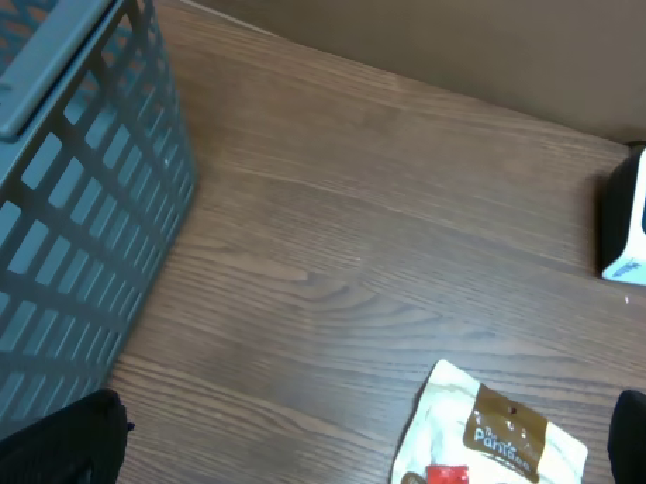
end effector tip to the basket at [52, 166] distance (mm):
201
